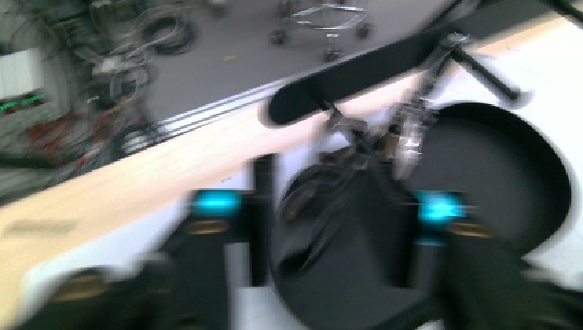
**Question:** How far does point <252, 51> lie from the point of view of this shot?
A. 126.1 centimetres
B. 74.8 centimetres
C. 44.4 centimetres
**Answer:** A. 126.1 centimetres

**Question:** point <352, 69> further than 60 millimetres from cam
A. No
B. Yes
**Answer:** B. Yes

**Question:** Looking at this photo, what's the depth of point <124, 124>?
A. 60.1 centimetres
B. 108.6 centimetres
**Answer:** B. 108.6 centimetres

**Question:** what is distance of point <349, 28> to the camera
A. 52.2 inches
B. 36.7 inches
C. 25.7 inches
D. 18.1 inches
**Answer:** A. 52.2 inches

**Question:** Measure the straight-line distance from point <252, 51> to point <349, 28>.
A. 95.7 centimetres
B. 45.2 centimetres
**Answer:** B. 45.2 centimetres

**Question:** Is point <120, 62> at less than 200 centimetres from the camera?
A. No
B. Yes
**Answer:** B. Yes

